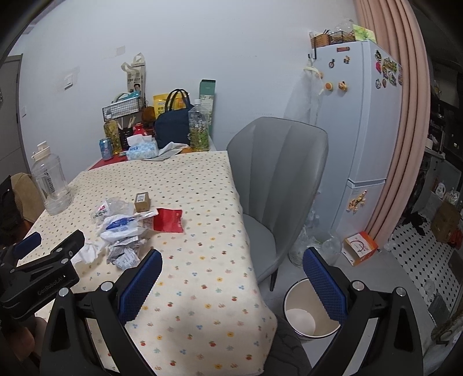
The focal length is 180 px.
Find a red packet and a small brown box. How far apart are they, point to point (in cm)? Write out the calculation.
Red packet: pixel (167, 221), depth ≈ 33.1 cm
Small brown box: pixel (142, 199), depth ≈ 37.4 cm
Offset across the image ≈ 9.2 cm
Depth offset = 37.4 - 33.1 = 4.3 cm
Total distance = sqrt(offset across the image^2 + depth offset^2) = sqrt(9.2^2 + 4.3^2) = 10.2 cm
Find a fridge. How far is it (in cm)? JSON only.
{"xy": [359, 114], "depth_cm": 68.6}
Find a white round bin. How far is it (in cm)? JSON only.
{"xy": [304, 311], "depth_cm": 63.2}
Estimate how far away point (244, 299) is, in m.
0.214
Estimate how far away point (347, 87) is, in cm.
69.2
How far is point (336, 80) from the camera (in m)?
0.754
